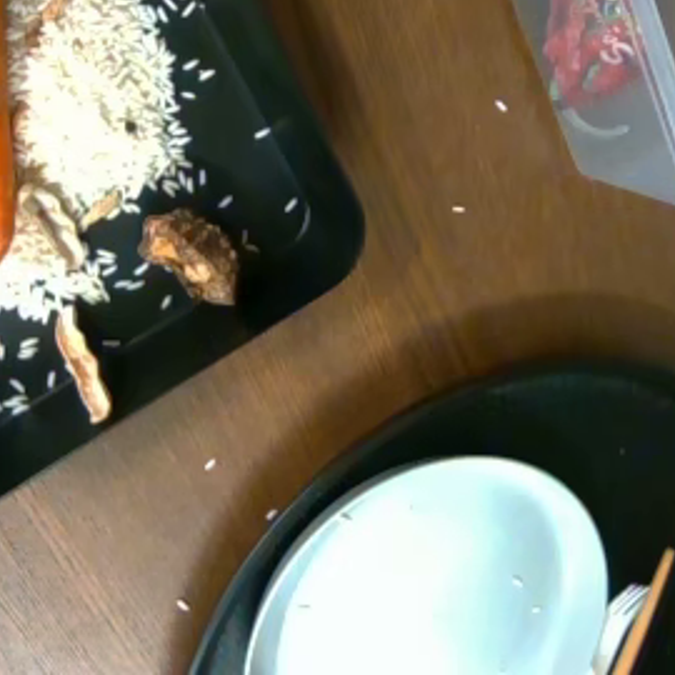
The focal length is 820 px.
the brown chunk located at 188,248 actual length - 4.1 cm
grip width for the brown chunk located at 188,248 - 2.4 cm
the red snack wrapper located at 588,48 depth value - 31.5 cm
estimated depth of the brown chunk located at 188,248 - 30.7 cm
